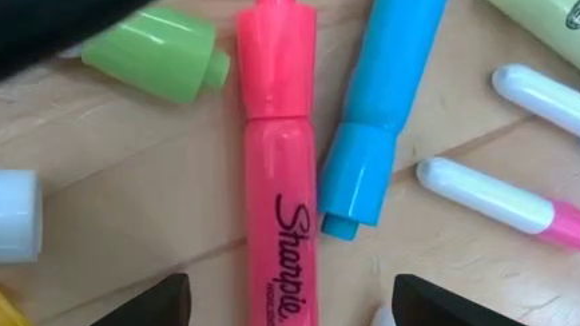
<question>Swiping on a touchscreen showing this image from the blue marker located at <384, 116> straight over to the pink marker located at <274, 24>, would the swipe go right or left?</question>
<answer>left</answer>
<question>Does dragging the blue marker located at <384, 116> rightward take it away from the middle of the image?</question>
<answer>yes</answer>
<question>If the photo is trimmed a little at a time from the bottom, which of the blue marker located at <384, 116> or the pink marker located at <274, 24> gets cut off first?</question>
<answer>the blue marker</answer>
